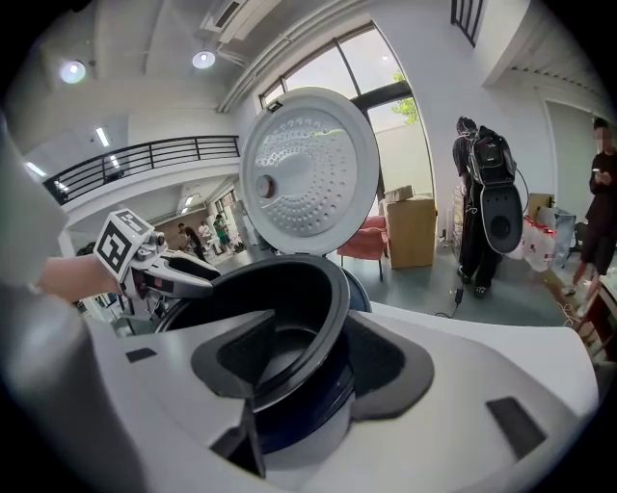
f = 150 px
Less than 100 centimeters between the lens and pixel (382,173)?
nope
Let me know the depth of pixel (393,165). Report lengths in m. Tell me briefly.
The z-distance from the camera to pixel (393,165) is 2.217 meters.
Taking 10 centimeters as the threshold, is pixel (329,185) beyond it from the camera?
yep
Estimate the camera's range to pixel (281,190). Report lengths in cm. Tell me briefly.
Seen from the camera, pixel (281,190) lies at a depth of 24.5 centimeters.
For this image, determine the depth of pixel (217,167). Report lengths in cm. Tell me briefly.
Relative to the camera, pixel (217,167) sits at a depth of 334.2 centimeters.
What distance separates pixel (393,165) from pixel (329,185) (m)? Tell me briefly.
Pixel (393,165) and pixel (329,185) sit about 2.806 meters from each other.
